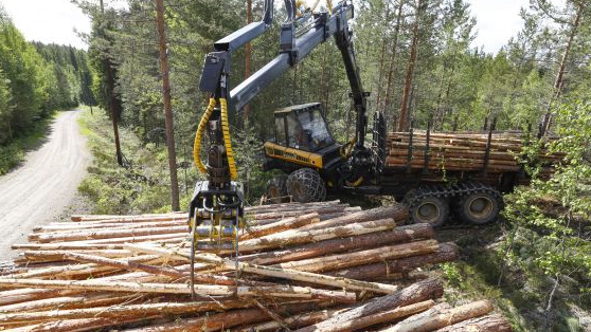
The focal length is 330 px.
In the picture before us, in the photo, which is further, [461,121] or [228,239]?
[461,121]

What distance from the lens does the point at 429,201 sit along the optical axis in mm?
9352

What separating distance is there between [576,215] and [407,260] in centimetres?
681

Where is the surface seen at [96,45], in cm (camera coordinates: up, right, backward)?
(482, -796, -1317)

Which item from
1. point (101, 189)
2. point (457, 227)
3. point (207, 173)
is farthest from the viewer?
point (101, 189)

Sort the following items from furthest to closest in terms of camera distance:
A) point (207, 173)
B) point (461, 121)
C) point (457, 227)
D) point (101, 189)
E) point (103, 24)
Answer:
1. point (461, 121)
2. point (101, 189)
3. point (103, 24)
4. point (457, 227)
5. point (207, 173)

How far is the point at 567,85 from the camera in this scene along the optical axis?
20123 millimetres

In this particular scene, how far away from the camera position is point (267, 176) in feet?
51.3

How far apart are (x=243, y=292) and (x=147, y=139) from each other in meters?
34.1

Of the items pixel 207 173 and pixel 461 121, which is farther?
pixel 461 121

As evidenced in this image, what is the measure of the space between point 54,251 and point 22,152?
30.6m

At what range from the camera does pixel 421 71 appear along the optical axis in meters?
23.1

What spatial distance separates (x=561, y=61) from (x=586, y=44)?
7.18 feet

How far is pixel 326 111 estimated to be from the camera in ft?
98.0

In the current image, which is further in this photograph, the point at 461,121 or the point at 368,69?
the point at 461,121

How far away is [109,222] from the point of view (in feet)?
25.6

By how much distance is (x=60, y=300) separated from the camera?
15.4 ft

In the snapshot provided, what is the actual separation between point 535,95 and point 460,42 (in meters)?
9.56

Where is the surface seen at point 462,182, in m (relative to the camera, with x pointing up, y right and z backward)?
(-0.47, 4.76, -9.67)

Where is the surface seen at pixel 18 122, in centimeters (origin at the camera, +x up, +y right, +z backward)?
(482, -3034, -3581)

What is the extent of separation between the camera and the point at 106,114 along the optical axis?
49.6m

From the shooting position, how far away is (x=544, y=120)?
18536mm

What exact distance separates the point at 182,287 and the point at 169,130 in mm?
8307
